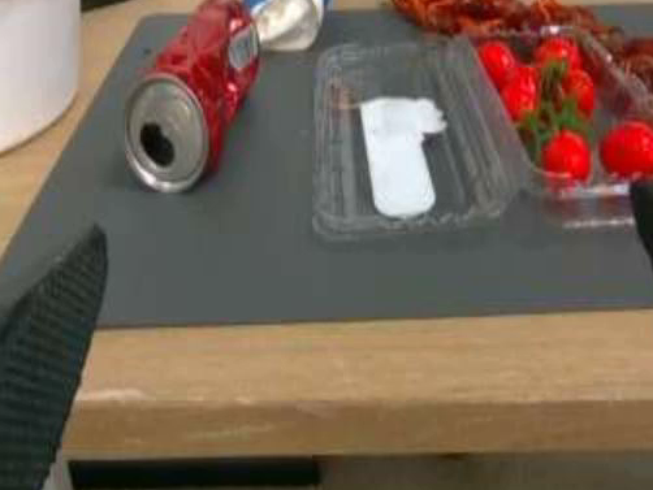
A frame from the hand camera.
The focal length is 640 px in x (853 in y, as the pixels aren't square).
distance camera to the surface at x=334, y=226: 32.7 cm
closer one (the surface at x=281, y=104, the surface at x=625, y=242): The surface at x=625, y=242
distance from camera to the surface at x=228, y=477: 121.5 cm
